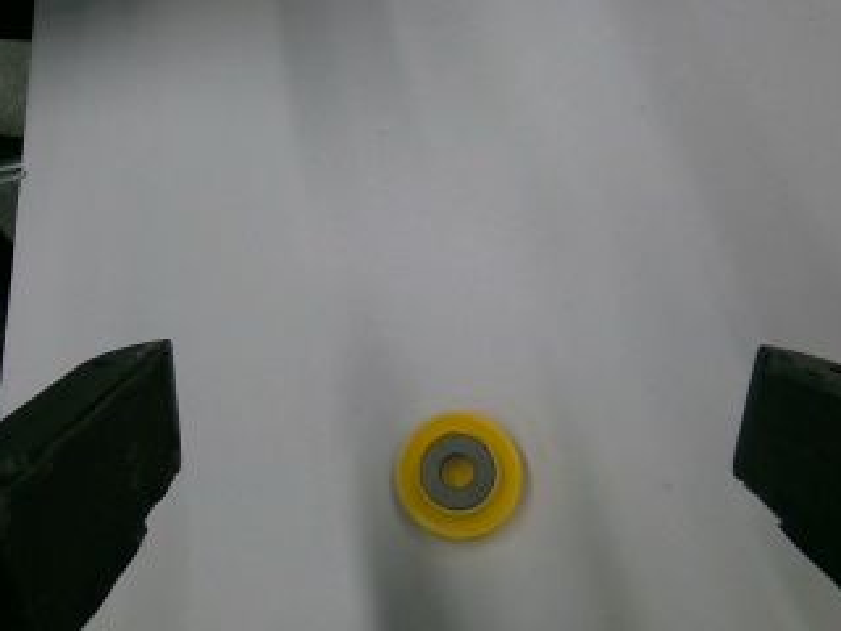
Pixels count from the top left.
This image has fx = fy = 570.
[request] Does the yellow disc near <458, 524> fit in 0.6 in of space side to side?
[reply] No
